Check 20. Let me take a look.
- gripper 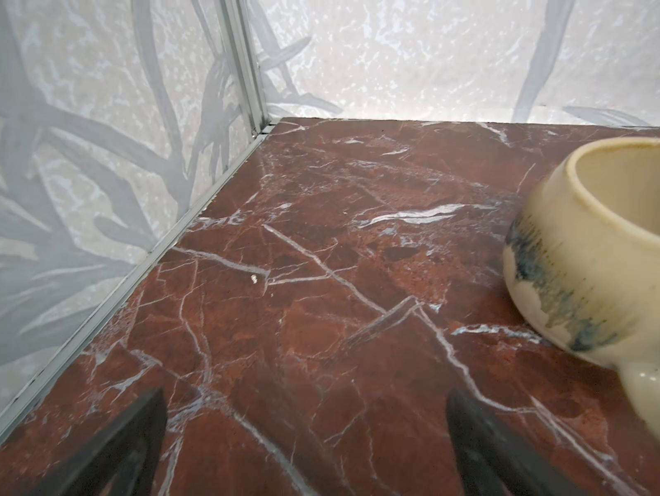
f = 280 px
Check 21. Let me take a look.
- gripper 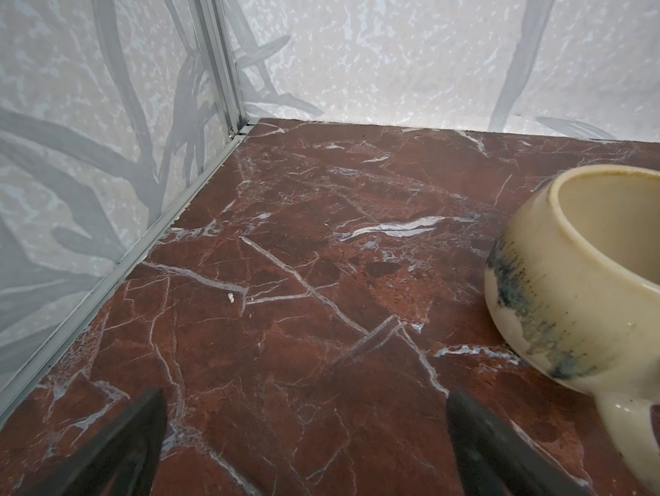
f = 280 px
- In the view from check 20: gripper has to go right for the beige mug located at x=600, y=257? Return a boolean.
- True
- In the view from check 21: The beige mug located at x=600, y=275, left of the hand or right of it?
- Right
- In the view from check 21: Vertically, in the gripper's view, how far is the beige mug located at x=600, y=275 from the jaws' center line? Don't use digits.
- Up twenty-nine millimetres
